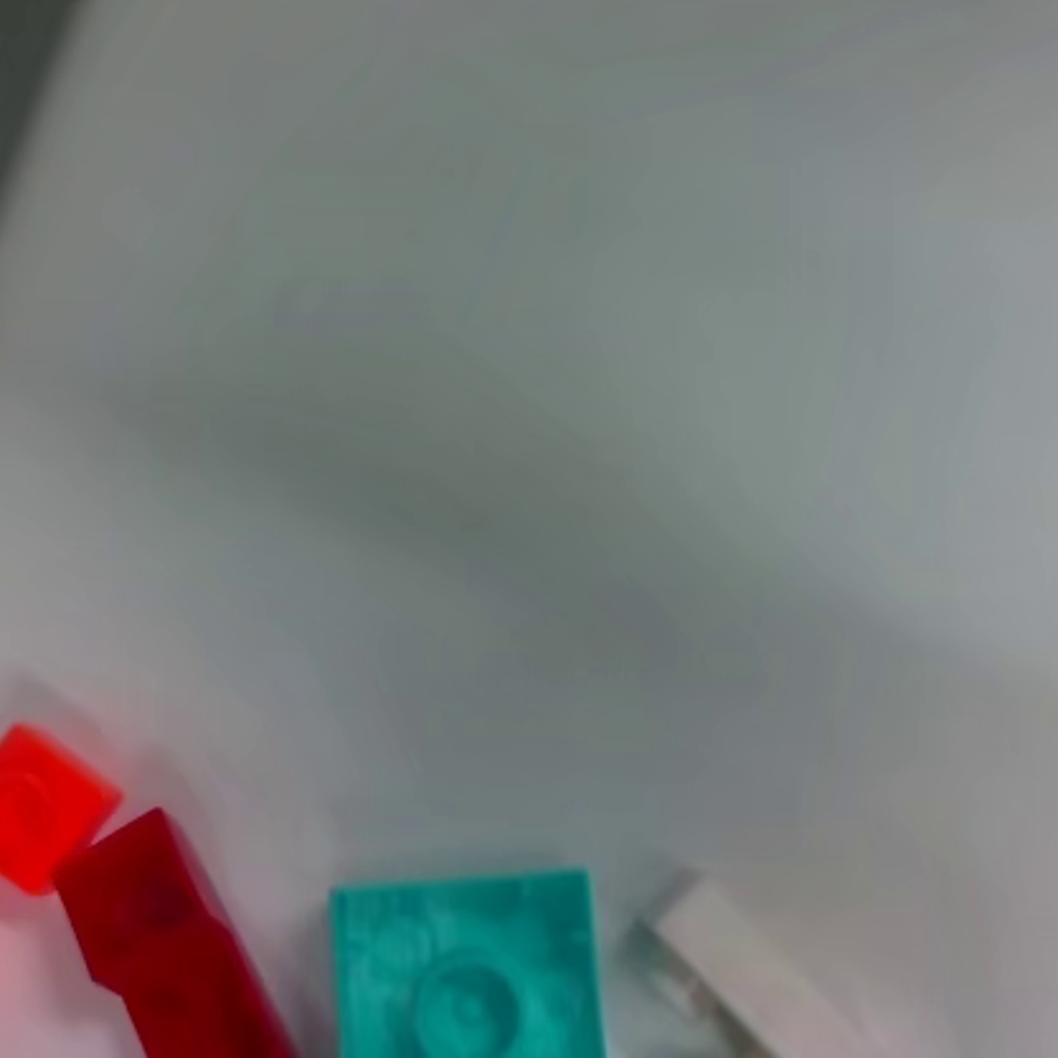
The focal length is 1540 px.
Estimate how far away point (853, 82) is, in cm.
21.9
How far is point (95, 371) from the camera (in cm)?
21.3
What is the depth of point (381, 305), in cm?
21.4
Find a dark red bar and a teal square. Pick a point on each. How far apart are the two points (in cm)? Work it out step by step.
Dark red bar: at (176, 957), depth: about 18.8 cm
Teal square: at (457, 967), depth: about 18.7 cm
Offset across the image: about 3.4 cm
Depth offset = 18.8 - 18.7 = 0.1 cm
Straight-line distance = sqrt(offset across the image^2 + depth offset^2) = sqrt(3.4^2 + 0.1^2) = 3.4 cm
